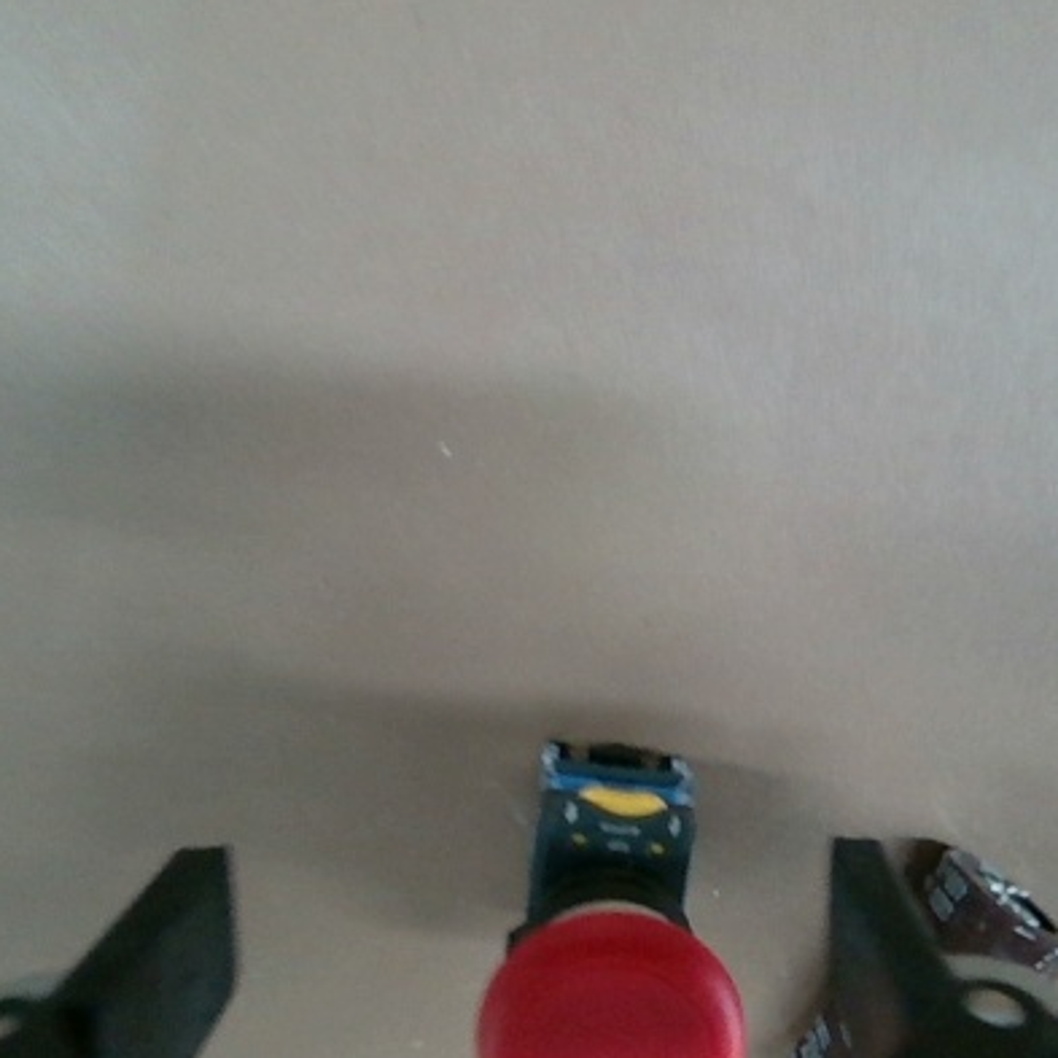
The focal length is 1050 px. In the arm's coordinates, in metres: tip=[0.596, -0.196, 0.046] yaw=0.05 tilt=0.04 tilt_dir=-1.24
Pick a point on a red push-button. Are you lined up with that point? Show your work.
Red push-button: at (609, 1024)
Going straight down, the gripper lands at: (535, 869)
Gap right in the picture ~ 0.010 m
Gap up in the picture ~ -0.012 m
Picture right, in the arm's axes = (cos(yaw), sin(yaw)) = (cos(0.05), sin(0.05)) = (0.999, 0.050)
Picture up, in the arm's axes = (-sin(yaw), cos(yaw)) = (-0.050, 0.999)
Move = gap right * picture right + gap up * picture up = 0.010 * (0.999, 0.050) + (-0.012) * (-0.050, 0.999) = (0.011, -0.011) m
Goal = tip + move = (0.596, -0.196) + (0.011, -0.011) = (0.607, -0.207) m
Length of the move = sqrt(0.011**2 + (-0.011)**2) = 0.016 m
Lined up (within 0.02 m)? 0.016 < 0.02, so yes
